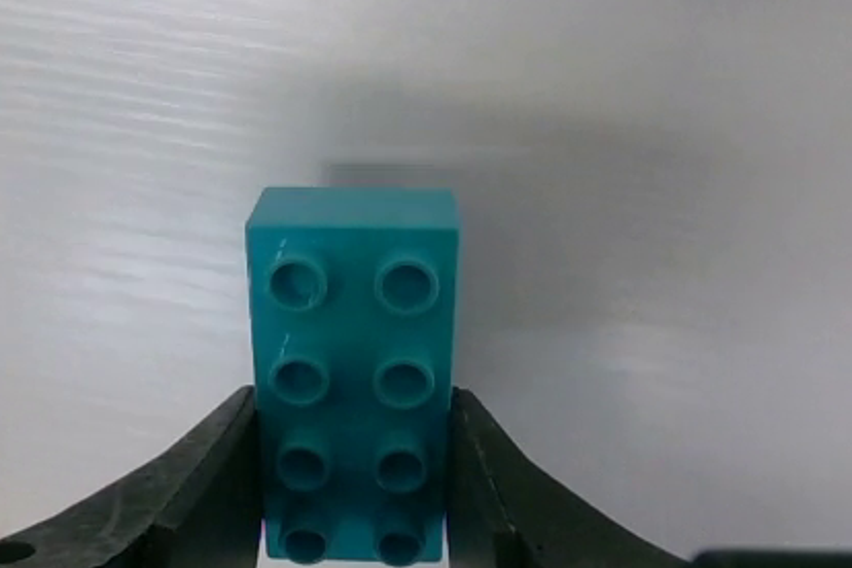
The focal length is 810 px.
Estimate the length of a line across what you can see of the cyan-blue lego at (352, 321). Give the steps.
True size ≈ 6.2 cm
Edges: (352, 190), (352, 558)
Apparent size = 558 − 190 = 368 px
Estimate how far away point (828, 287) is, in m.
0.157
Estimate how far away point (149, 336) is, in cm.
16.5
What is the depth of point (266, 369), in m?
0.124
